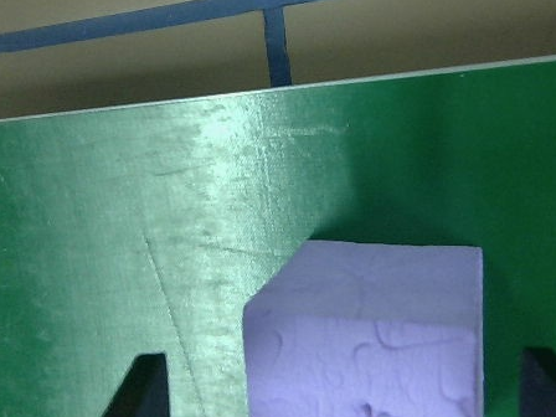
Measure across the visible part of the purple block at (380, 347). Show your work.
Physical size ~ 5.7 cm
Edge pixels: (243, 347), (483, 347)
Size in pixels = 483 - 243 = 240 px
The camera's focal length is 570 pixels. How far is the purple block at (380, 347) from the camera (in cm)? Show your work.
Depth = focal length * physical size / size in pixels = 570 * 5.7 / 240 = 13.5 cm
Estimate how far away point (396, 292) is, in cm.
15.1
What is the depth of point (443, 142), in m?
0.179
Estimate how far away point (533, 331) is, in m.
0.181
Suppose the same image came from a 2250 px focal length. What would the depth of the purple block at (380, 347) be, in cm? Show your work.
Depth = focal length * physical size / size in pixels = 2250 * 5.7 / 240 = 53.4 cm
